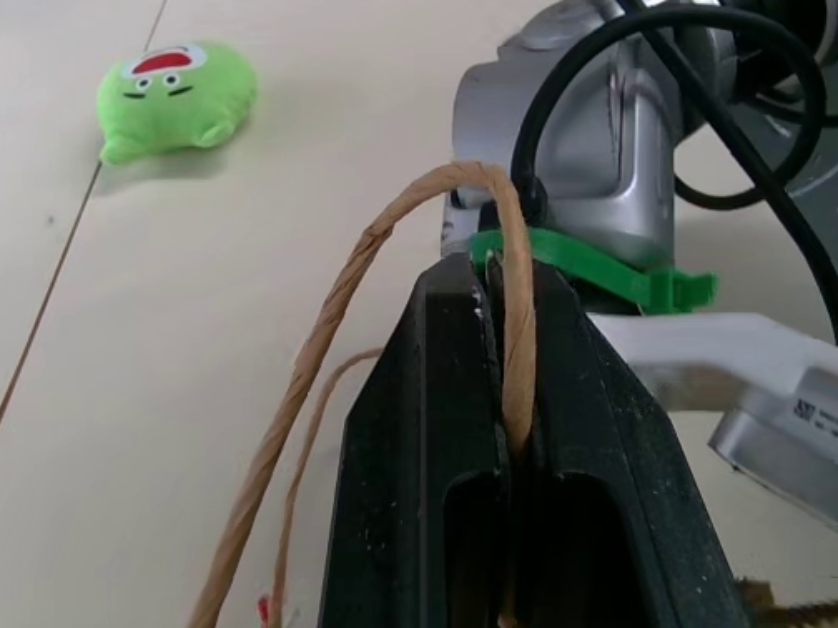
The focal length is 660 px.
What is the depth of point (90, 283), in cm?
34.2
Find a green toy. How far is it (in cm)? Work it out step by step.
Location: (187, 95)
Endpoints: (99, 114), (257, 85)
Size in the image = sqrt((257 - 99)^2 + (114 - 85)^2) = 161 px
Actual size ≈ 9.3 cm
Distance from the camera = focal length * actual size / size in the image = 660 * 9.3 / 161 = 38.1 cm
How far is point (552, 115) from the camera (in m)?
0.18
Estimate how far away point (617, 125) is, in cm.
17.2
